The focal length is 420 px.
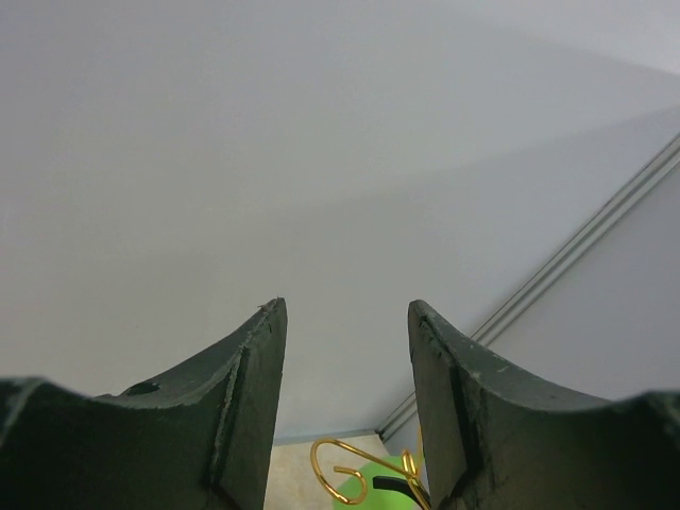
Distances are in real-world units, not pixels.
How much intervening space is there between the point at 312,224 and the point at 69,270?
226 millimetres

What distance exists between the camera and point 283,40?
0.31 m

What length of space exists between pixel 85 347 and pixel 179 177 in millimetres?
206

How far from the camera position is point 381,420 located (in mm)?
925

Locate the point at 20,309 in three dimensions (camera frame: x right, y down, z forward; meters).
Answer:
(-0.274, 0.046, 0.346)

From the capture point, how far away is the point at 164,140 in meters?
0.32

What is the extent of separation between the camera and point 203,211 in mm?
371

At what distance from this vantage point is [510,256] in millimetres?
718

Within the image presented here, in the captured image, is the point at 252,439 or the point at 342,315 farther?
the point at 342,315

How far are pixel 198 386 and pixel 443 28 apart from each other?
37.9 cm

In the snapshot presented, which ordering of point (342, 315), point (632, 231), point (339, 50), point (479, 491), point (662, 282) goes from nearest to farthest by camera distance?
1. point (479, 491)
2. point (339, 50)
3. point (342, 315)
4. point (662, 282)
5. point (632, 231)

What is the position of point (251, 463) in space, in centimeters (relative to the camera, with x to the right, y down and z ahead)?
(-2.2, 4.8, 9.4)

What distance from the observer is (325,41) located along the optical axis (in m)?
0.32

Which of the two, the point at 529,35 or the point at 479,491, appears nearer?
the point at 479,491

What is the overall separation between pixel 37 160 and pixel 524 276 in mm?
776

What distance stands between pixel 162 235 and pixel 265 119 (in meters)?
0.14

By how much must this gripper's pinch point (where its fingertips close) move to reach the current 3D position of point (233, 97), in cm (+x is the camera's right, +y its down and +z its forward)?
(-8.8, -14.1, 16.9)

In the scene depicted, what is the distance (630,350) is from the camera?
2.320ft

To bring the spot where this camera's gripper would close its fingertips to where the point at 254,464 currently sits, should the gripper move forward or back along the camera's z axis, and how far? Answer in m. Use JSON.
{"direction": "back", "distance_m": 0.051}

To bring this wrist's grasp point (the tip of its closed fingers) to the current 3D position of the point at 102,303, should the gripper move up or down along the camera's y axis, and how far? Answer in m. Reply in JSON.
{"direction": "down", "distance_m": 0.025}

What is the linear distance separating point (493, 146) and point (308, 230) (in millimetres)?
250

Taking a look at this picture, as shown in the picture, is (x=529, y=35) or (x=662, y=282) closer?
(x=529, y=35)

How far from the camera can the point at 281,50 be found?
0.31 meters

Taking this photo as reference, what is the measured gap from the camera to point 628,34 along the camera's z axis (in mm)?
484

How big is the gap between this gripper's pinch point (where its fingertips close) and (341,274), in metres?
0.38

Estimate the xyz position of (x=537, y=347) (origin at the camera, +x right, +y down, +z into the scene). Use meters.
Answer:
(0.374, 0.180, 0.805)

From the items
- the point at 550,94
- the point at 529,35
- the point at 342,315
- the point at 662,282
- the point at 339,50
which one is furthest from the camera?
the point at 662,282
